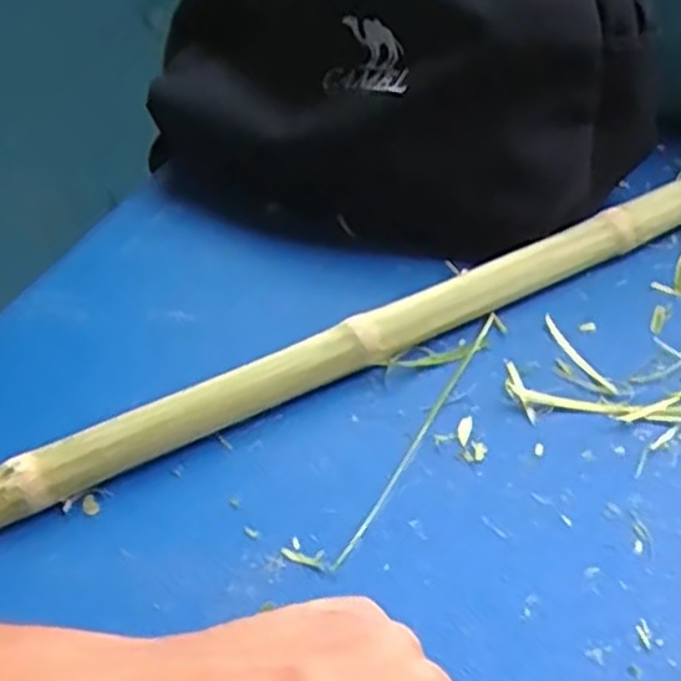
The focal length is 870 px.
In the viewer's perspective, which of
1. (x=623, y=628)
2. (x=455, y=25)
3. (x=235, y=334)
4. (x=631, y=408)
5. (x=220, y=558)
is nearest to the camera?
(x=623, y=628)

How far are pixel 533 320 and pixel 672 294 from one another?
0.07 meters

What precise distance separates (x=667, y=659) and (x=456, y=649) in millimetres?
70

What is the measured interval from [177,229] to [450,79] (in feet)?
0.57

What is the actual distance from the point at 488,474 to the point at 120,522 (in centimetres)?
14.7

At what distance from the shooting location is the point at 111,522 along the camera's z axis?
0.34 metres

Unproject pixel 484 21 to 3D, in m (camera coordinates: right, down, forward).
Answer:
(0.067, -0.147, 0.404)

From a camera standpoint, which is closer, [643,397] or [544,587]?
[544,587]

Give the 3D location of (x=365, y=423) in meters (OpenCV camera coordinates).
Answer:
(0.011, 0.036, 0.371)

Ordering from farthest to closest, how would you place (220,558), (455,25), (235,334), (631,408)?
(235,334) → (455,25) → (631,408) → (220,558)

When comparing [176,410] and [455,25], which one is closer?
[176,410]

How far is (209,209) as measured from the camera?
0.51m

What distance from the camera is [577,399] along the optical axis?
1.205 ft

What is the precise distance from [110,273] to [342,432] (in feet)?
0.52

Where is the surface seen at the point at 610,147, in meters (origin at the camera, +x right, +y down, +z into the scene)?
(0.133, -0.095, 0.424)

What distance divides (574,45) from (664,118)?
16.6cm

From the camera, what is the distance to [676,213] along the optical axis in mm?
438

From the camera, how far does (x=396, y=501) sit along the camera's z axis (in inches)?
13.30

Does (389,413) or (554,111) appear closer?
(389,413)

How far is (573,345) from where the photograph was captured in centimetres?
39.3

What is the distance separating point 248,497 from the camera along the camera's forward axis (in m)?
0.34

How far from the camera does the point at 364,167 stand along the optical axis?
0.47 metres

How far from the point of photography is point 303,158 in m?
0.48
